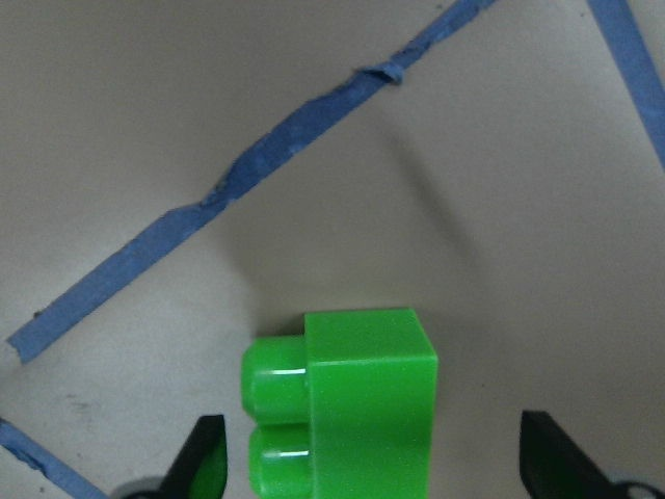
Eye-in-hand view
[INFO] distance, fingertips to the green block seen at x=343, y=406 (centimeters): 2.5
